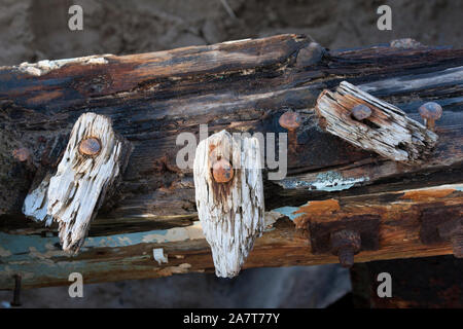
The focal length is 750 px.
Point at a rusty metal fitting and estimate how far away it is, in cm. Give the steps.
Location: (346, 246)
Edges: (345, 229), (348, 267)
Size in the image = √((348 − 345)² + (267 − 229)²) = 38 px
Physical size ≈ 5.9 cm
Distance = focal length × physical size / size in the image = 750 × 5.9 / 38 = 116.4 cm
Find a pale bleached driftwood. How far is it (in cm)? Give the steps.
Location: (229, 199)
Edges: (225, 131), (232, 277)
Size in the image = √((232 − 225)² + (277 − 131)²) = 146 px
Physical size ≈ 19.7 cm
Distance = focal length × physical size / size in the image = 750 × 19.7 / 146 = 101.2 cm
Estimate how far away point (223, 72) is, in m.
1.167
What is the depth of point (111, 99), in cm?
117.3
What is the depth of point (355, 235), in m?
1.145
